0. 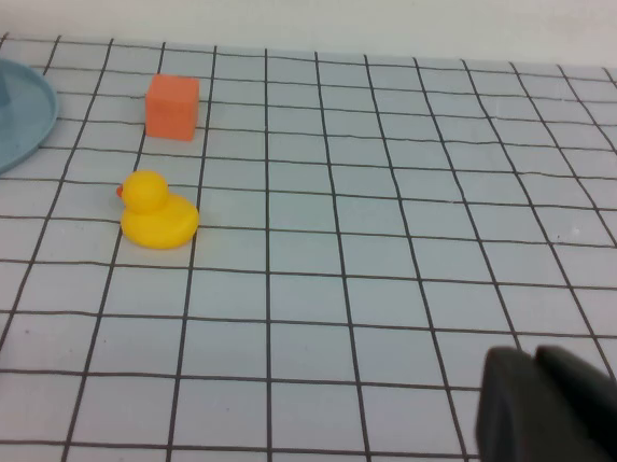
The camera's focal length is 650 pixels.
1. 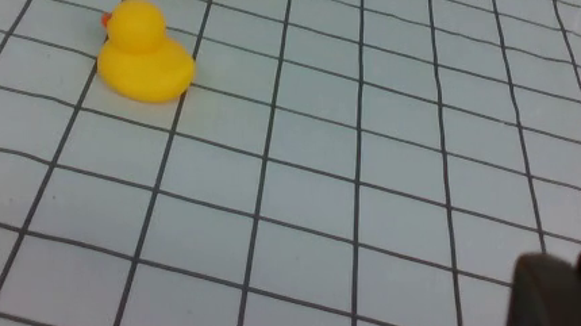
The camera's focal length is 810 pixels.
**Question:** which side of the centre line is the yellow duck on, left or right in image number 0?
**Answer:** left

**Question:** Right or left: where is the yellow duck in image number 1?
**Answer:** left

